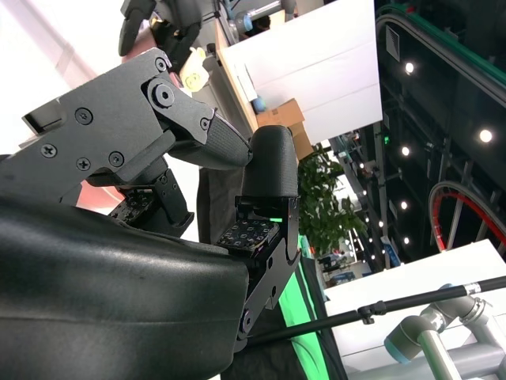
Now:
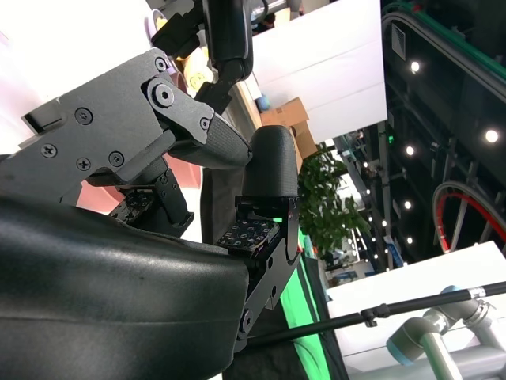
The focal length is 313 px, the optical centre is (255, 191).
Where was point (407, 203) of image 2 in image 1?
[403, 203]
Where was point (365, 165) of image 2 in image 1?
[361, 165]
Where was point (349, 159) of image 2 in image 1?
[345, 160]
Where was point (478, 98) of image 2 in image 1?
[472, 98]
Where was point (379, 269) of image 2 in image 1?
[376, 269]
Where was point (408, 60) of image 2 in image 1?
[402, 61]
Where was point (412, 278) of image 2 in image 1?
[409, 276]
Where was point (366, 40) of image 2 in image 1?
[360, 42]
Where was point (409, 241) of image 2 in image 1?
[406, 241]
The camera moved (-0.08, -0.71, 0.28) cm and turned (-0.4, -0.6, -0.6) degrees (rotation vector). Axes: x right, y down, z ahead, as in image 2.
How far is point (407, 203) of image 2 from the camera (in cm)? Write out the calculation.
In image 1: (403, 203)
Lens distortion: small
Corrected for the turn = (403, 203) rotated by (0.4, 0.6, 0.6) degrees = (407, 202)
Shift in y = 202 - 203 = -1 px, too small to triangulate
Estimated depth ≈ 495.0 cm
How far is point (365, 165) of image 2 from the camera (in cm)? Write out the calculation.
In image 1: (361, 165)
Lens distortion: small
Corrected for the turn = (361, 165) rotated by (0.4, 0.6, 0.6) degrees = (365, 164)
Shift in y = 164 - 165 = -1 px, too small to triangulate
Estimated depth ≈ 484.8 cm
